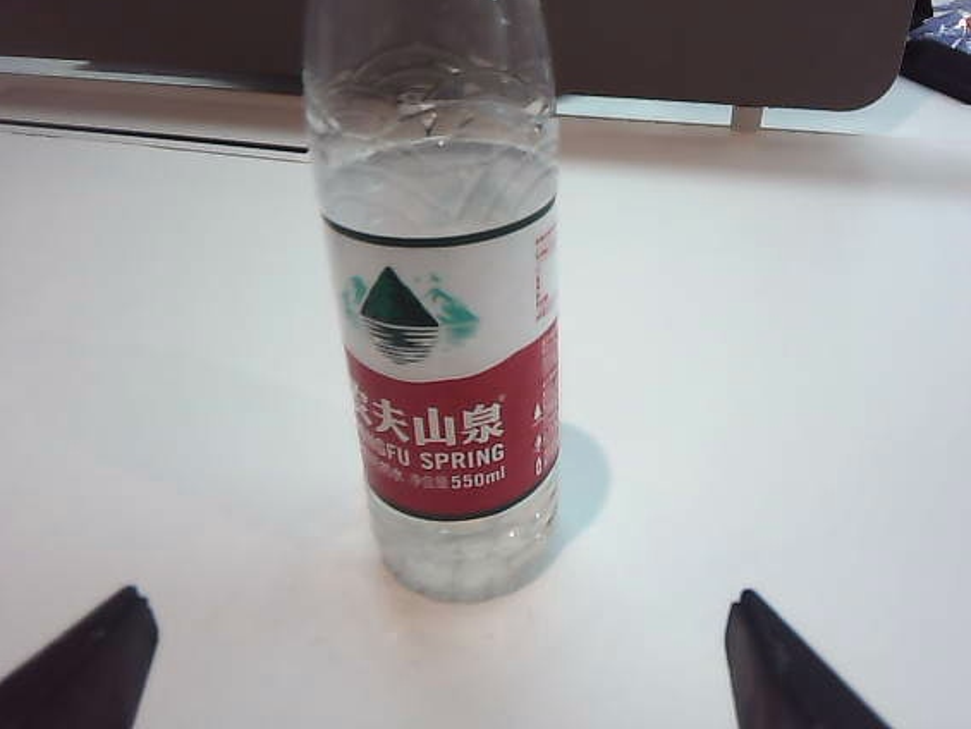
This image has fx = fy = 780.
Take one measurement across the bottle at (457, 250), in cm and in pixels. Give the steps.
Real size ~ 5.7 cm
Edge pixels: (328, 252), (553, 250)
Size in the image = sqrt((553 - 328)**2 + (252 - 250)**2) = 225 px
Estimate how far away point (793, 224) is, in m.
0.47
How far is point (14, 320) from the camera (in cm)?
40.2
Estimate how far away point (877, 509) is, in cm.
27.6
